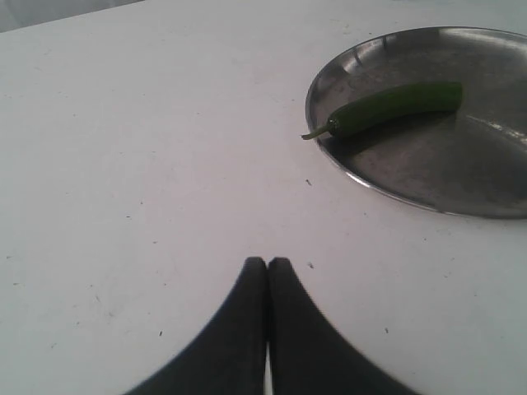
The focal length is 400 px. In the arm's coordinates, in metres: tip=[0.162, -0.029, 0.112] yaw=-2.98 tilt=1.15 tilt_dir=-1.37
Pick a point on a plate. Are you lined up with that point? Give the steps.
Plate: at (461, 176)
Spot straight below the gripper: below the image
Gap right in the image ≈ 0.137 m
Gap up in the image ≈ 0.159 m
Image right, in the arm's axes = (cos(yaw), sin(yaw)) = (cos(-2.98), sin(-2.98)) = (-0.987, -0.161)
Image up, in the arm's axes = (-sin(yaw), cos(yaw)) = (0.161, -0.987)
Move = gap right × image right + gap up × image up = 0.137 × (-0.987, -0.161) + 0.159 × (0.161, -0.987) = (-0.110, -0.179) m
Goal = tip + move = (0.162, -0.029) + (-0.110, -0.179) = (0.052, -0.208) m
Distance to move = √((-0.110)² + (-0.179)²) = 0.210 m
Lined up (within 0.02 m)? 0.210 ≥ 0.02, so no
